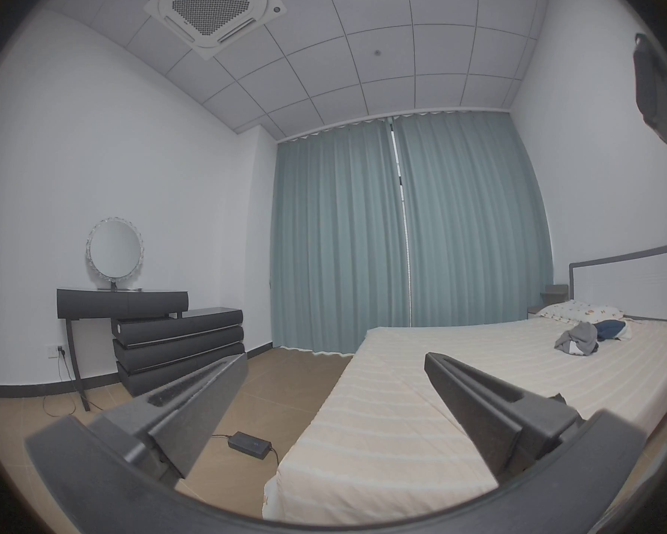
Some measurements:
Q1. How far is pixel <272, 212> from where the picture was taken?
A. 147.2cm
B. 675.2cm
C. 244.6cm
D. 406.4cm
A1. C

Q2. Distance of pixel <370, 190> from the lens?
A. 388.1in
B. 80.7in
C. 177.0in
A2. B

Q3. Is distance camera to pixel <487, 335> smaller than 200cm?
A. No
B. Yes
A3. B

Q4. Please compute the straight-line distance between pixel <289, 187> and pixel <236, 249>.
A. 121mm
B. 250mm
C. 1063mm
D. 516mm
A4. C

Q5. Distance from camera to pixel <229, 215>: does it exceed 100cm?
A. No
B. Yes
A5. B

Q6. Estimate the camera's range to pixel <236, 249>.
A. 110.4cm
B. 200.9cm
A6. B

